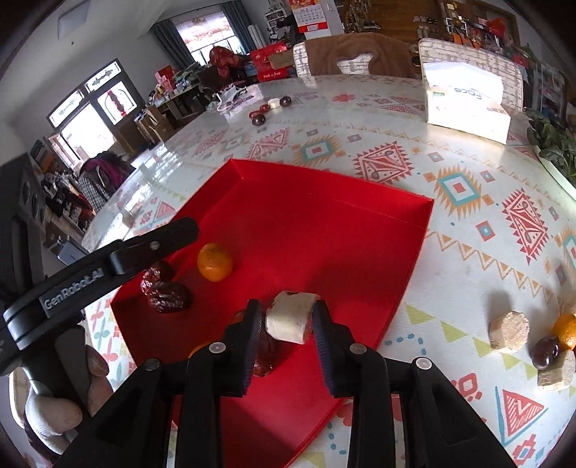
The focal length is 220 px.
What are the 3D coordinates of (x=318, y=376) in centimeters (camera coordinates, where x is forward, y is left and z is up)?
(12.9, -2.2, -8.5)

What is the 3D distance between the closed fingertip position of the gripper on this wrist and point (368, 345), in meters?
0.06

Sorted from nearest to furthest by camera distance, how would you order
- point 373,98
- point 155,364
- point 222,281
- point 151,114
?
point 155,364 → point 222,281 → point 373,98 → point 151,114

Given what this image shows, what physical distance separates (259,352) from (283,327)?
0.109ft

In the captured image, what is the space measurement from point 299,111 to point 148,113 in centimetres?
438.8

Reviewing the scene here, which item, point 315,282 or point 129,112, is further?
point 129,112

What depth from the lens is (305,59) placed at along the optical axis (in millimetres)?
660

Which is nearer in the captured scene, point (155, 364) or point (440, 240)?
point (155, 364)

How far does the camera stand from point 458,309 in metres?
0.12

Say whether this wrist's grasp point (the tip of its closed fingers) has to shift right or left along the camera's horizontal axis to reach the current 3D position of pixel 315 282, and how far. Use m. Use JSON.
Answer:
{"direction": "right", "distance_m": 0.023}

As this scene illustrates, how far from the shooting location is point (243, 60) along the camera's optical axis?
2.51 m

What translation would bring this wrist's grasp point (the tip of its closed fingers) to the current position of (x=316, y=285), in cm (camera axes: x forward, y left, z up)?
(3.8, -2.4, 0.8)

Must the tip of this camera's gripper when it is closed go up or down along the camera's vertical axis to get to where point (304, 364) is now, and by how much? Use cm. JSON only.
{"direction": "down", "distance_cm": 4.3}

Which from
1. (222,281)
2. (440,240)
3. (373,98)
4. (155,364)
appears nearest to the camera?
(155,364)

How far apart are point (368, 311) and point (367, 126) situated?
274 millimetres

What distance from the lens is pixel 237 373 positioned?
2.78 inches

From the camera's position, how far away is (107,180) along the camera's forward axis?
830mm

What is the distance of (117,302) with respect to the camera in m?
0.20

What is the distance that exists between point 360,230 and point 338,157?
0.400 feet

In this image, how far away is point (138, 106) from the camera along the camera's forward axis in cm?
329.8

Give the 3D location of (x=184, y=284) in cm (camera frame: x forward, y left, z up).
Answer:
(21.1, 10.4, -3.7)

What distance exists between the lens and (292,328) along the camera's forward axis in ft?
0.37

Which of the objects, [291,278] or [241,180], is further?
[241,180]

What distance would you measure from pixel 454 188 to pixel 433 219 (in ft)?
0.18

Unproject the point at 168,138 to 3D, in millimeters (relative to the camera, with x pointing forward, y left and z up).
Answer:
(3446, 2238, 2122)

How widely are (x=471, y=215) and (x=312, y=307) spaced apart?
178mm

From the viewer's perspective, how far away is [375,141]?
0.827 feet
